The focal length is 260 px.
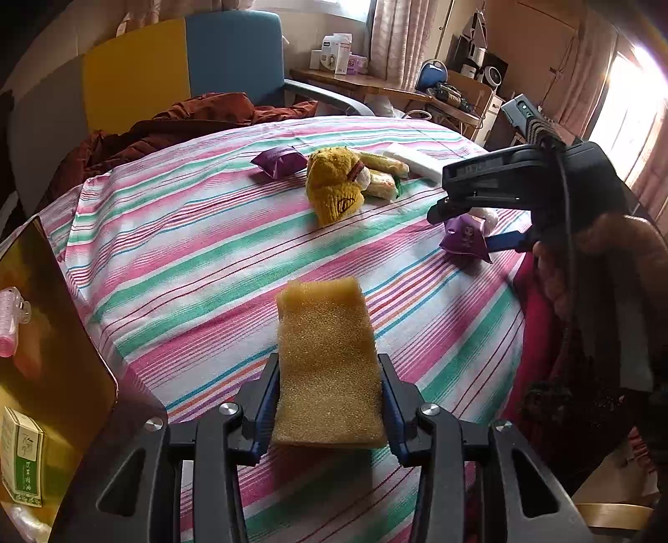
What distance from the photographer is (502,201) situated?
143 millimetres

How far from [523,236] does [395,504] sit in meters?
0.246

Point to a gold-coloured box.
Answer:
(46,347)

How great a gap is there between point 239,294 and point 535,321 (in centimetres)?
25.1

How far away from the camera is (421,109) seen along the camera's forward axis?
3.467 ft

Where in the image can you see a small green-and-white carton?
[23, 455]

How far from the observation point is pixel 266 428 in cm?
7.9

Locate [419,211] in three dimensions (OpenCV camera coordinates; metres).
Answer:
(0.106, -0.092, 0.276)

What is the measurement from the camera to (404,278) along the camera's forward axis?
20.5 cm

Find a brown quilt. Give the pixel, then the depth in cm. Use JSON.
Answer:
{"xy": [167, 125], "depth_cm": 36.5}

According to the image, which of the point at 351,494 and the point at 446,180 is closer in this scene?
the point at 351,494

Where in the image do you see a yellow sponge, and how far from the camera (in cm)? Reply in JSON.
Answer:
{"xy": [328, 359], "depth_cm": 10.2}

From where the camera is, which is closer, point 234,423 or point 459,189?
point 234,423

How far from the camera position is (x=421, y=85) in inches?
52.29

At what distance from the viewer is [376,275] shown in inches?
7.99

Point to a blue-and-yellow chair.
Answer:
(180, 63)

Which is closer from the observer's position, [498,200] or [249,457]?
[249,457]

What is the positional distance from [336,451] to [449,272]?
0.178 metres

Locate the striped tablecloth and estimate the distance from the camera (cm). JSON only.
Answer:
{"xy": [188, 251], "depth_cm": 19.2}

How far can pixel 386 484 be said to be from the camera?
11.0 centimetres

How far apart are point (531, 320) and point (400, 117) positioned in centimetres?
117.9

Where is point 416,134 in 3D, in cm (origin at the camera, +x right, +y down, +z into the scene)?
(20.3, -36.0, 48.4)

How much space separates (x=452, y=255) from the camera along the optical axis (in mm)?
234
